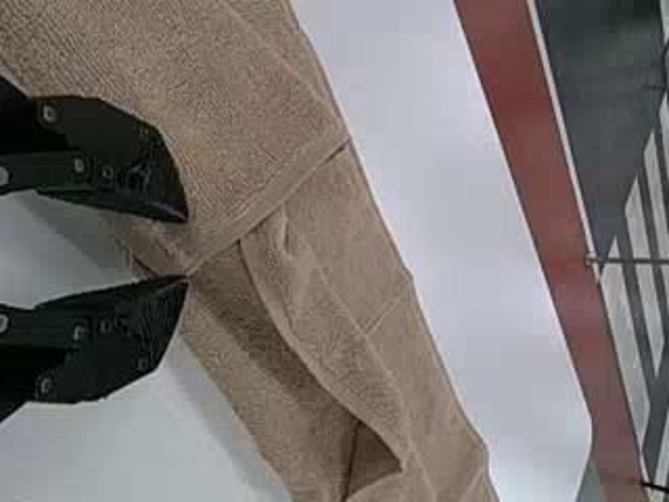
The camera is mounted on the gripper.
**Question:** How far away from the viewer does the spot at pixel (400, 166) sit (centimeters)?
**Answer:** 35.4 cm.

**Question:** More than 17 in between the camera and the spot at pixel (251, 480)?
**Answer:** No.

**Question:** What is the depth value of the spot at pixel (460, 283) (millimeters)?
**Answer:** 418 mm.

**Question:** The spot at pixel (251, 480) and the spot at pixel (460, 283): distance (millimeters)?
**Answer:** 247 mm.

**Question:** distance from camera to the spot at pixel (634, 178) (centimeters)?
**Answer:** 421.3 cm.

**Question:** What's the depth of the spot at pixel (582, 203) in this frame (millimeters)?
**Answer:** 3138 mm.

